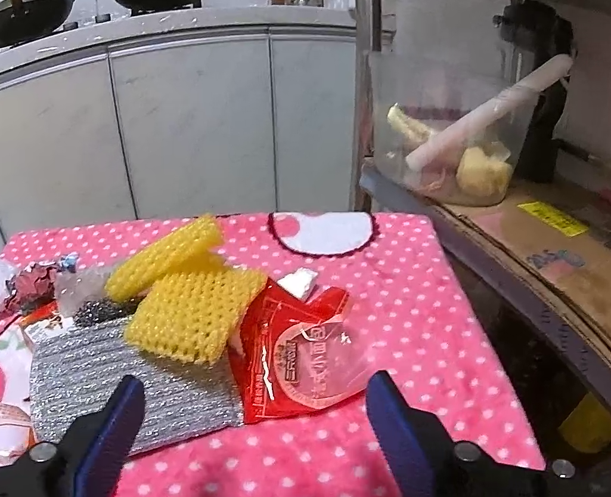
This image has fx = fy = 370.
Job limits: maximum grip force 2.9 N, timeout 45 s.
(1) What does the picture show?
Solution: A gripper is over a table with a pink cloth holding yellow foam netting, a red packet and a silver padded sheet, with a clear container on a shelf to the right.
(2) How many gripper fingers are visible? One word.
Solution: Two
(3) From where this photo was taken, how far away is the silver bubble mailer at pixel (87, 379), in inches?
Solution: 6.8
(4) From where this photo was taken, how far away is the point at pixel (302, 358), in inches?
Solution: 9.1
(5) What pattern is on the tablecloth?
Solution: White polka dots
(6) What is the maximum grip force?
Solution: 2.9 N
